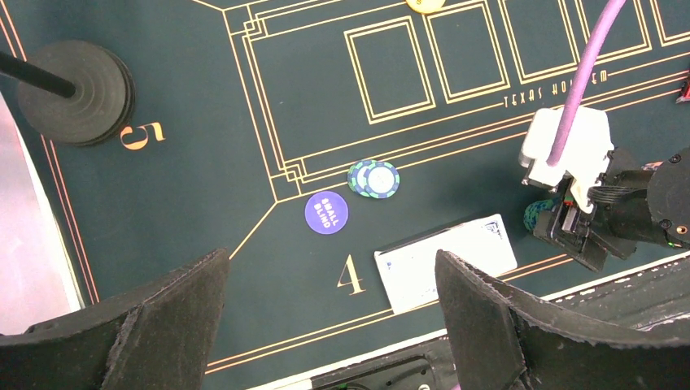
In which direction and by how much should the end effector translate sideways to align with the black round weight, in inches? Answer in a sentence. With respect to the gripper tips, the lateral displacement of the black round weight is 11 inches left.
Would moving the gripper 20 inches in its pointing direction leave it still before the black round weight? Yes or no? no
